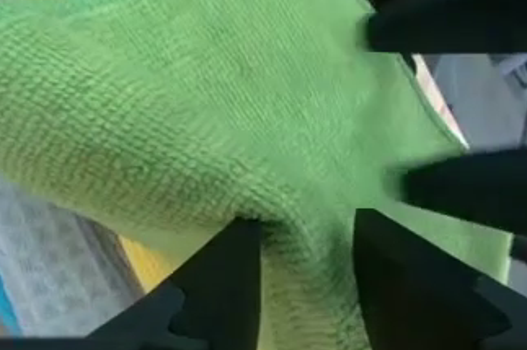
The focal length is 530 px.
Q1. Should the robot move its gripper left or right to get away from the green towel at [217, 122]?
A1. Right

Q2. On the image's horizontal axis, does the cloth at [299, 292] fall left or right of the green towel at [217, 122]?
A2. Right

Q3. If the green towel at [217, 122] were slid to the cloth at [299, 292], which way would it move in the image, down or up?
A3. Down

